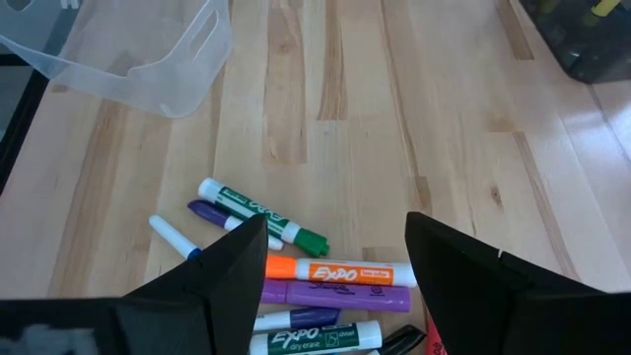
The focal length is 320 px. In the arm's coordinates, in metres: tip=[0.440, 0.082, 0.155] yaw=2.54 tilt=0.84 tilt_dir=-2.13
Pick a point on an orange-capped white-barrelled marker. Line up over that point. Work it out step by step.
Orange-capped white-barrelled marker: pixel (386, 274)
Where the gripper would land: (335, 290)
Gap right in the image ~ 0.039 m
Gap up in the image ~ 0.012 m
Image right, in the arm's axes = (cos(yaw), sin(yaw)) = (cos(2.54), sin(2.54)) = (-0.824, 0.566)
Image up, in the arm's axes = (-sin(yaw), cos(yaw)) = (-0.566, -0.824)
Move = gap right * image right + gap up * image up = 0.039 * (-0.824, 0.566) + 0.012 * (-0.566, -0.824) = (-0.039, 0.012) m
Target = tip + move = (0.440, 0.082) + (-0.039, 0.012) = (0.401, 0.094) m
Length of the move = sqrt((-0.039)**2 + 0.012**2) = 0.041 m
Lined up before the move (within 0.02 m)? 0.041 >= 0.02, so no
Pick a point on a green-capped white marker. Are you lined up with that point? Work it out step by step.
Green-capped white marker: pixel (213, 191)
Where the gripper would land: (335, 290)
Gap right in the image ~ -0.101 m
Gap up in the image ~ 0.079 m
Image right, in the arm's axes = (cos(yaw), sin(yaw)) = (cos(2.54), sin(2.54)) = (-0.824, 0.566)
Image up, in the arm's axes = (-sin(yaw), cos(yaw)) = (-0.566, -0.824)
Move = gap right * image right + gap up * image up = -0.101 * (-0.824, 0.566) + 0.079 * (-0.566, -0.824) = (0.039, -0.122) m
Target = tip + move = (0.440, 0.082) + (0.039, -0.122) = (0.479, -0.040) m
Length of the move = sqrt(0.039**2 + (-0.122)**2) = 0.128 m
Lined up (within 0.02 m)? 0.128 >= 0.02, so no
